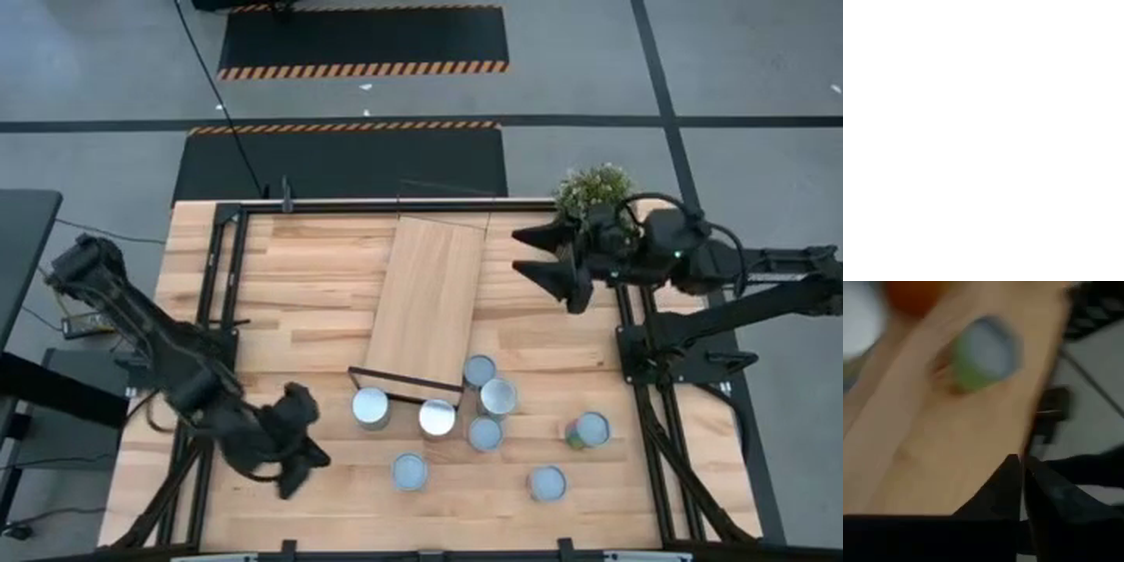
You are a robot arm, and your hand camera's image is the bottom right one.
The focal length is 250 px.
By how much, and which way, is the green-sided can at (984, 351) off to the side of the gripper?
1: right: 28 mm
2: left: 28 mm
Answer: 2: left: 28 mm
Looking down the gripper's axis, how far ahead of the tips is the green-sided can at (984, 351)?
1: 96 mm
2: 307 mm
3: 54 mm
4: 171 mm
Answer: 4: 171 mm
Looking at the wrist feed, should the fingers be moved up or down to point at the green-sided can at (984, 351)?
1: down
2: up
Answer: 2: up
